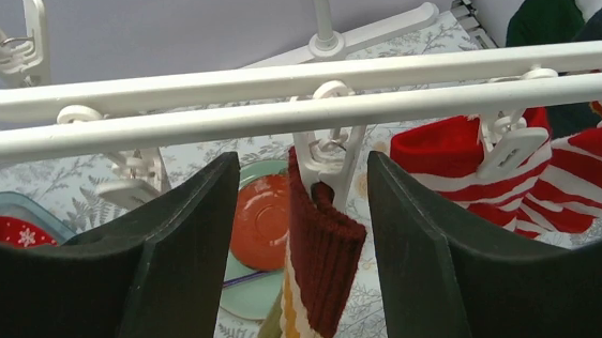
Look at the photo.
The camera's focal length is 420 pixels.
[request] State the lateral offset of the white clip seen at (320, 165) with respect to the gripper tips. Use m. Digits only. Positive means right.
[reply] 0.006
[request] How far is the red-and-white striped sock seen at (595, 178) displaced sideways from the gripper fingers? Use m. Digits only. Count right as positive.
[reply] 0.134
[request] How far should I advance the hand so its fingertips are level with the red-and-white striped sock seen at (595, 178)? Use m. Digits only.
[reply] 0.018
